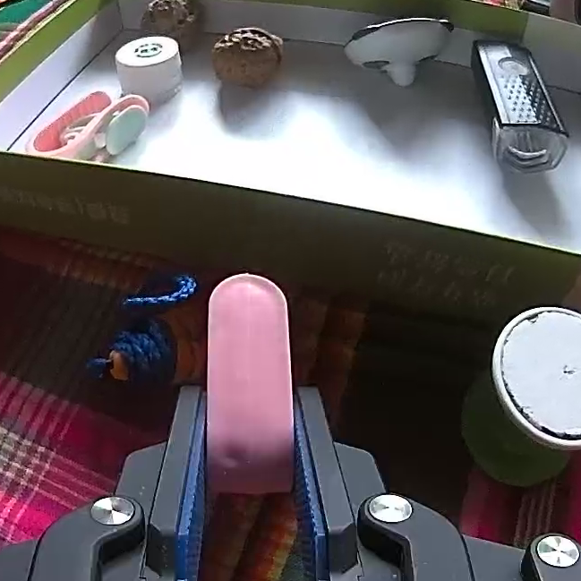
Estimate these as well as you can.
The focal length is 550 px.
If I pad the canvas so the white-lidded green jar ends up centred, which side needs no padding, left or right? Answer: left
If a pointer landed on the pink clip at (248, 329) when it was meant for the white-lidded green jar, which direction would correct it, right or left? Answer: right
